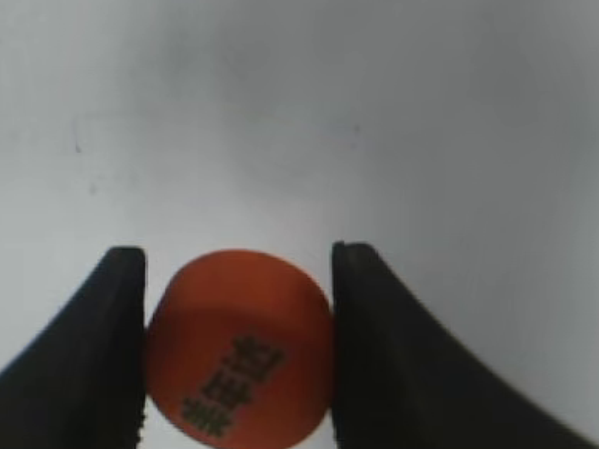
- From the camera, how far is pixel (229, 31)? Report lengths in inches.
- about 5.8 inches
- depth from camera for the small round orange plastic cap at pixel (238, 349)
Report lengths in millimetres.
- about 106 millimetres
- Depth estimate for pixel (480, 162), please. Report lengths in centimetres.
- about 15.7 centimetres
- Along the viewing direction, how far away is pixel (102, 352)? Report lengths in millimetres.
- about 87 millimetres
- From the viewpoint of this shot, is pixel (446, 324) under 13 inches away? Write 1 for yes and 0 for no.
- 1
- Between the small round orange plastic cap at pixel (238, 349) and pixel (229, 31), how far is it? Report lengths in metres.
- about 0.069 metres
